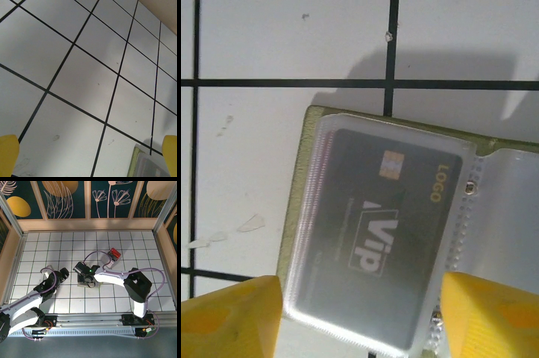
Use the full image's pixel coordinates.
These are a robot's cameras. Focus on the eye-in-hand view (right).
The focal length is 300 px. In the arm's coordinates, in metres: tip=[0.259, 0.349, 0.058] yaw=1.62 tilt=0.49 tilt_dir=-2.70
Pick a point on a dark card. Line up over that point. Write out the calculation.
Dark card: at (384, 216)
Where the gripper would land: (375, 261)
Offset right in the picture ≈ 0.004 m
Offset up in the picture ≈ 0.020 m
Picture right, in the arm's axes = (cos(yaw), sin(yaw)) = (cos(1.62), sin(1.62)) = (-0.049, 0.999)
Picture up, in the arm's axes = (-sin(yaw), cos(yaw)) = (-0.999, -0.049)
Move = offset right × picture right + offset up × picture up = 0.004 × (-0.049, 0.999) + 0.020 × (-0.999, -0.049) = (-0.020, 0.003) m
Goal = tip + move = (0.259, 0.349) + (-0.020, 0.003) = (0.239, 0.352) m
Length of the move = √((-0.020)² + 0.003²) = 0.02022 m
Lined up before moving (within 0.02 m)? 0.02022 ≥ 0.02, so no
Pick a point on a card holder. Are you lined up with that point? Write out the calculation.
Card holder: at (518, 224)
Where the gripper would land: (375, 261)
Offset right in the picture ≈ 0.060 m
Offset up in the picture ≈ 0.015 m
Picture right, in the arm's axes = (cos(yaw), sin(yaw)) = (cos(1.62), sin(1.62)) = (-0.049, 0.999)
Picture up, in the arm's axes = (-sin(yaw), cos(yaw)) = (-0.999, -0.049)
Move = offset right × picture right + offset up × picture up = 0.060 × (-0.049, 0.999) + 0.015 × (-0.999, -0.049) = (-0.018, 0.059) m
Goal = tip + move = (0.259, 0.349) + (-0.018, 0.059) = (0.241, 0.408) m
Length of the move = √((-0.018)² + 0.059²) = 0.062 m
Lined up (within 0.02 m)? 0.062 ≥ 0.02, so no
